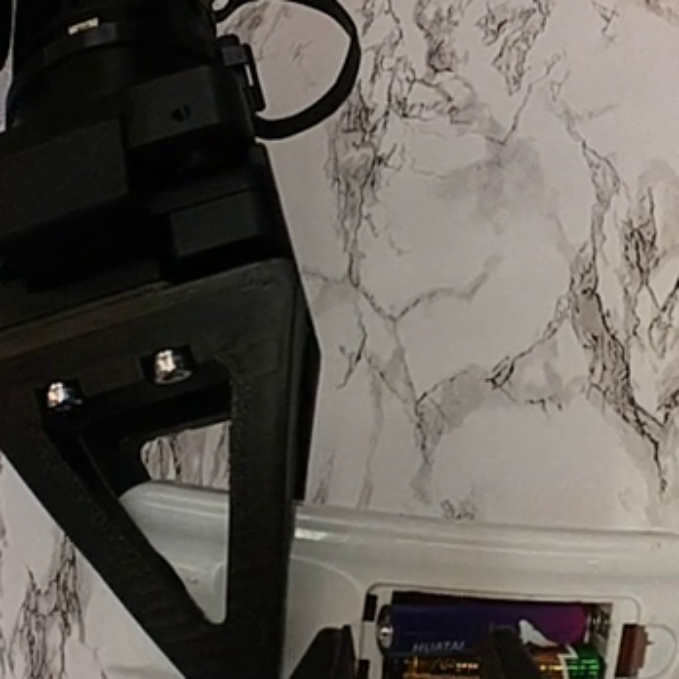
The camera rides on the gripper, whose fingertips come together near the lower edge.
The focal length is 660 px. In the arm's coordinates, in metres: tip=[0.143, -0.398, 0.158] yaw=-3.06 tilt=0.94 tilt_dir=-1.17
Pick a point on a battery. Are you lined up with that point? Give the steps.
Battery: pixel (422, 623)
Spot straight below the gripper: (473, 647)
Gap right in the picture ≈ -0.010 m
Gap up in the picture ≈ 0.005 m
Picture right, in the arm's axes = (cos(yaw), sin(yaw)) = (cos(-3.06), sin(-3.06)) = (-0.997, -0.082)
Picture up, in the arm's axes = (-sin(yaw), cos(yaw)) = (0.082, -0.997)
Move = gap right × picture right + gap up × picture up = -0.010 × (-0.997, -0.082) + 0.005 × (0.082, -0.997) = (0.010, -0.004) m
New position = tip + move = (0.143, -0.398) + (0.010, -0.004) = (0.153, -0.402) m
Distance to move = √(0.010² + (-0.004)²) = 0.011 m
Lined up (within 0.02 m)? 0.011 < 0.02, so yes
